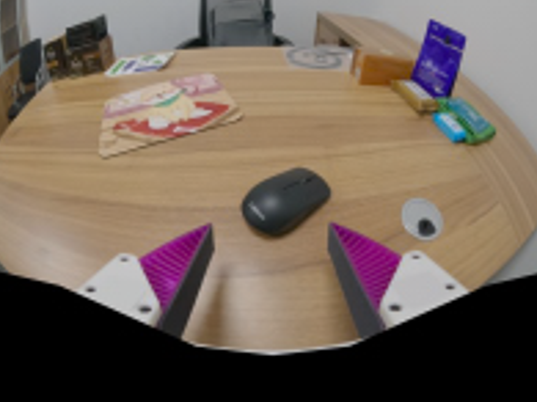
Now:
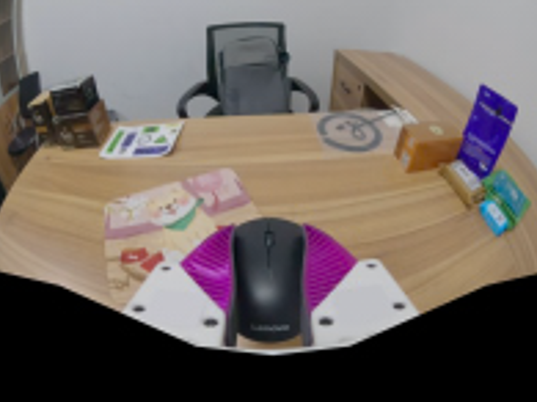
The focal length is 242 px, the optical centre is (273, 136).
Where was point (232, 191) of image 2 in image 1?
[210, 84]
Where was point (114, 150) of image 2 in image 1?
[117, 71]
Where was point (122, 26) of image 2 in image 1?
out of view
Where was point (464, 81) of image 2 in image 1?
hidden
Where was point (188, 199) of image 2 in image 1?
[174, 90]
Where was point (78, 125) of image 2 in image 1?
[88, 53]
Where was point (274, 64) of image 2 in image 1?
[259, 21]
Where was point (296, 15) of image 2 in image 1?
out of view
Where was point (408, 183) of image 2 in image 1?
[361, 90]
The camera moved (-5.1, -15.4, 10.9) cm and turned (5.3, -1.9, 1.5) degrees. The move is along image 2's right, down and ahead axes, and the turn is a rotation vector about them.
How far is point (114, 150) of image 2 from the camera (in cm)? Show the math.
Match in image 1: (117, 71)
Lens distortion: too large to triangulate
Depth ≈ 48.7 cm
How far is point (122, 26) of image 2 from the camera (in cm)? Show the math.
Match in image 1: out of view, so can't triangulate
Depth ≈ 136.8 cm
